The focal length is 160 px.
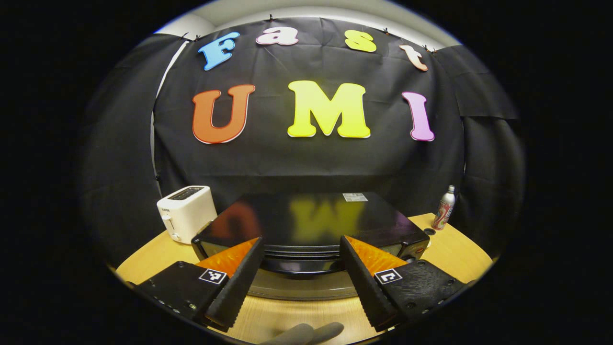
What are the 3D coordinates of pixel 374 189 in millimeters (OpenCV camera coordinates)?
(279, 58, 568)

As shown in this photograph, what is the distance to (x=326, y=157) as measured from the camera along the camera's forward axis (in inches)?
21.73

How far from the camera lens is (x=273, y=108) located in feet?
1.73

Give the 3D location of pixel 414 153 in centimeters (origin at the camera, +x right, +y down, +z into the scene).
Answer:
(48.3, -11.8, 54.5)

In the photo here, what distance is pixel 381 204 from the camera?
0.25m

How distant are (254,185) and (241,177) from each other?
63 mm

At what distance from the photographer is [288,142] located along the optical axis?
545 millimetres

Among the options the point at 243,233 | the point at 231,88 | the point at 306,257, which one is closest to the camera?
the point at 306,257

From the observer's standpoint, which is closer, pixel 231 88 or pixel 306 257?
pixel 306 257

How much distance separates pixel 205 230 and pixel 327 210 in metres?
0.19

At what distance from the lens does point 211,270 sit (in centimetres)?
6.5

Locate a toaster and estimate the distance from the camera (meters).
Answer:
[186, 213], 0.307 meters

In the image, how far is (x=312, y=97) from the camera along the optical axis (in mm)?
533

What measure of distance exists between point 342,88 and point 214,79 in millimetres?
574

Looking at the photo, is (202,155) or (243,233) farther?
(202,155)

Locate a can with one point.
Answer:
(444, 209)

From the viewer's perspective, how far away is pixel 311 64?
50.8cm

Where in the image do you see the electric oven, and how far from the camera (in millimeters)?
(311, 225), 194 millimeters

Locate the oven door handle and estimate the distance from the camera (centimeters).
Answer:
[301, 266], 13.3 centimeters

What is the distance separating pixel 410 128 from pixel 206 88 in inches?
36.68

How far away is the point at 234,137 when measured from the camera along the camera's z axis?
1.737 ft
